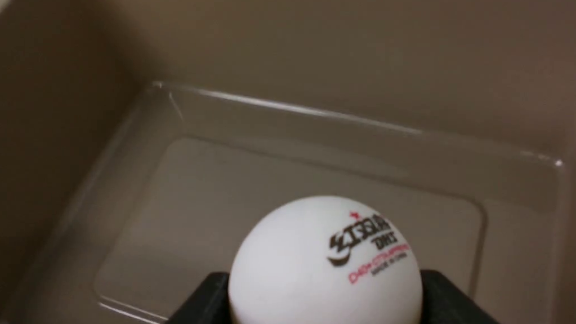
Along the viewing direction, how far away is the spot at (412, 195)? Somewhere near 261 millimeters.
Do you think the spot at (480, 88) or the spot at (238, 198) is closer to the camera? That's the spot at (480, 88).
I want to know how far the spot at (241, 94) is from the camera. The depth is 308 millimeters.
Which is further into the scene, the spot at (381, 260) or the spot at (36, 270)? The spot at (36, 270) is further away.
From where this photo was taken, how far away is the spot at (438, 278)? That's 107 millimeters.
Work out how far the spot at (412, 195) is from the spot at (480, 88). Approximately 62 millimeters.
